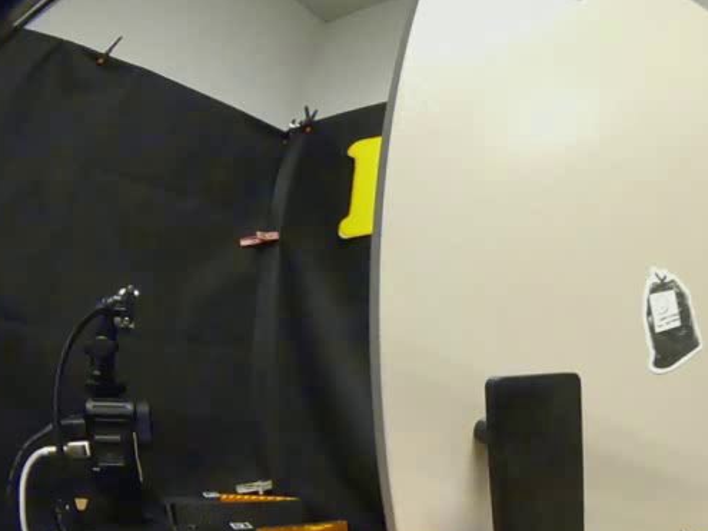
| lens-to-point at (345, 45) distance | 5 ft |
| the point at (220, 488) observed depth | 3 ft |
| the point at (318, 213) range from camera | 4 ft |
